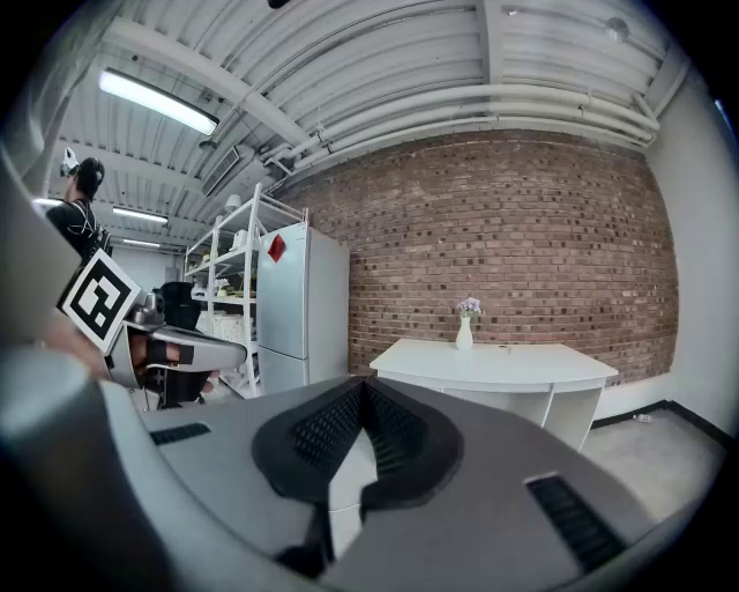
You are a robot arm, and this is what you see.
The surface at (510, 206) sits 39 in from the camera.
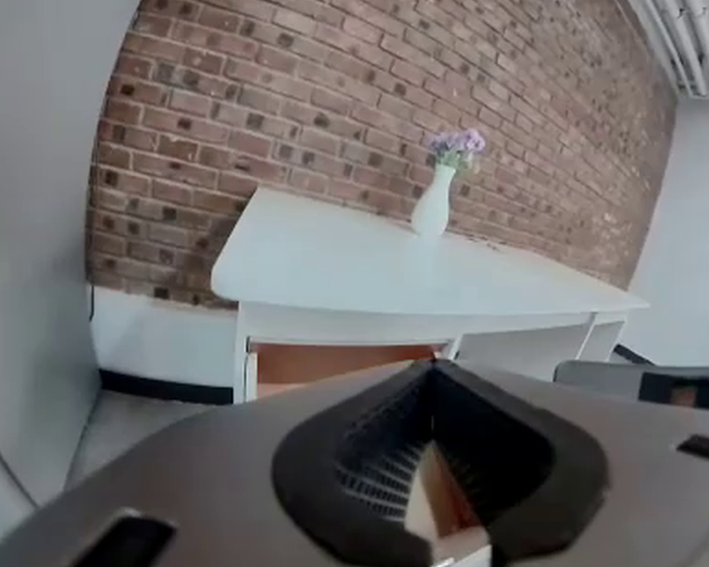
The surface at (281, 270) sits 12 in from the camera.
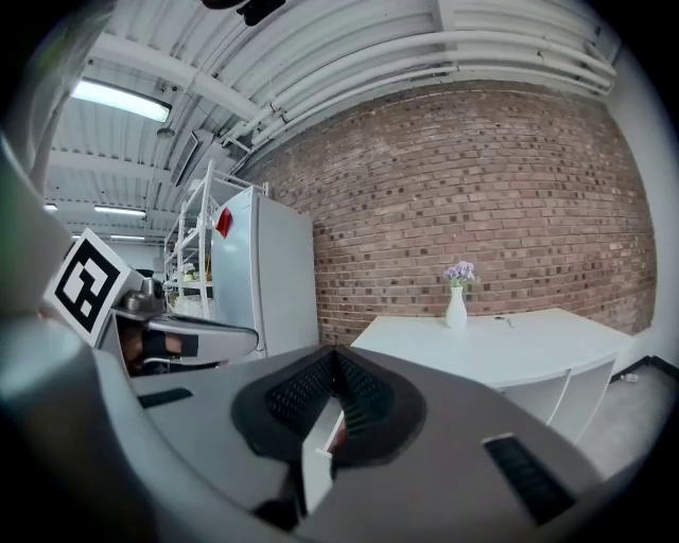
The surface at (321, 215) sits 49 in from the camera.
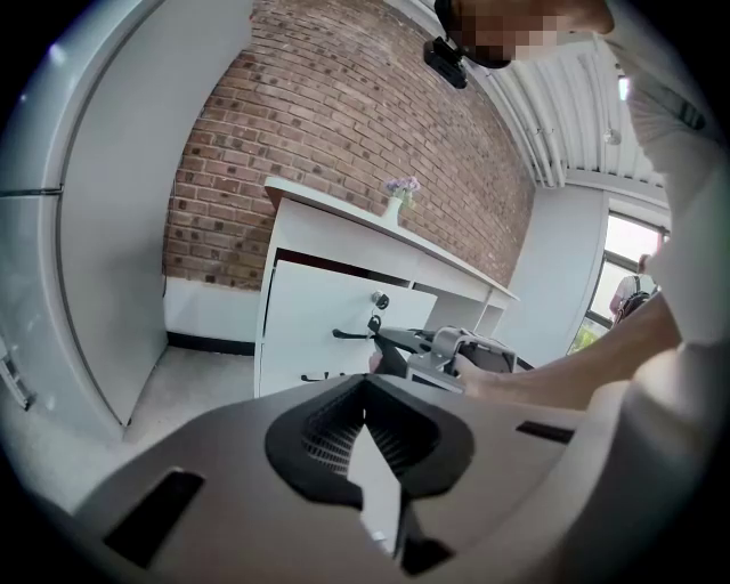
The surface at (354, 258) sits 13 in from the camera.
